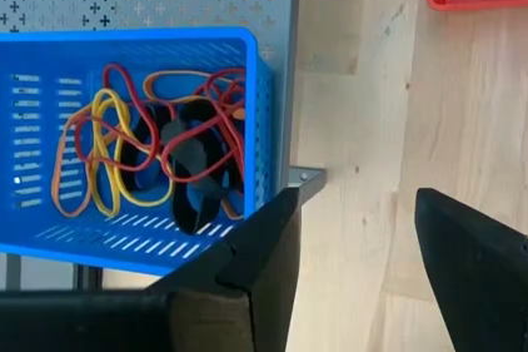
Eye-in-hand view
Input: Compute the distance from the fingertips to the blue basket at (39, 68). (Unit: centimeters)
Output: 21.0
